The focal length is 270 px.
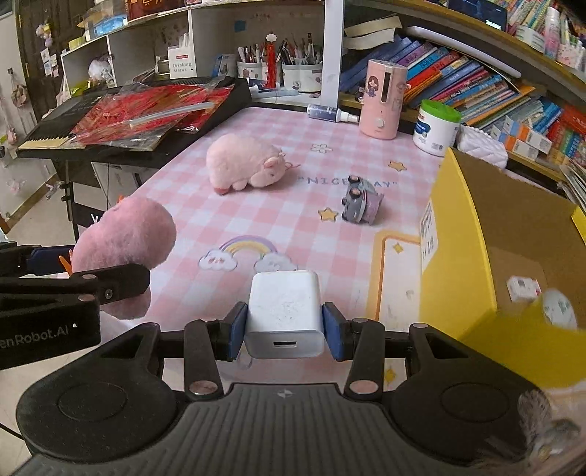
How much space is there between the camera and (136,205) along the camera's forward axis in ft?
0.460

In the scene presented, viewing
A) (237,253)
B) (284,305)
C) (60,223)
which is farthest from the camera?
(60,223)

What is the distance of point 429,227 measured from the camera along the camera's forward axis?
0.287m

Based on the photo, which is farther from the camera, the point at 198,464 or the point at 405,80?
the point at 405,80

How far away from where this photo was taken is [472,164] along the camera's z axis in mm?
256

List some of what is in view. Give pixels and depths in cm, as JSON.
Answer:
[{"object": "grey toy car", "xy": [357, 203], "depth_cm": 31.7}, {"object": "spray bottle", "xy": [327, 111], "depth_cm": 56.8}, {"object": "pink checked tablecloth", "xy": [293, 227], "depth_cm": 33.4}, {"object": "pink humidifier", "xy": [381, 98], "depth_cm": 46.4}, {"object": "pink plush pig", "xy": [243, 163], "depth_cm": 34.6}, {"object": "white green-lidded tub", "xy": [435, 126], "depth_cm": 45.2}]

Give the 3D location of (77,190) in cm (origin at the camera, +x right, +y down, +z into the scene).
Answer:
(-168.8, -43.5, 174.7)

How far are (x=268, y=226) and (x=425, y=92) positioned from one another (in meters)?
0.563

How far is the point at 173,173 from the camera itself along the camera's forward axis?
1.402ft

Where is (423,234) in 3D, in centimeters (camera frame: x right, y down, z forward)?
(17.5, -1.1, 31.0)

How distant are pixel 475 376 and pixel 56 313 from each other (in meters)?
0.138

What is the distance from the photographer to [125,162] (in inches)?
19.93

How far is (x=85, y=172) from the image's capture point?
167.8 cm

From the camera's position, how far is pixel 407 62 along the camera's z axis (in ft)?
1.693

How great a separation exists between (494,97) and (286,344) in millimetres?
766

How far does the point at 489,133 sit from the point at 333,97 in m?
0.436

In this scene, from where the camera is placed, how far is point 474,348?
0.476 feet

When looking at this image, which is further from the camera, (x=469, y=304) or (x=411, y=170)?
(x=411, y=170)
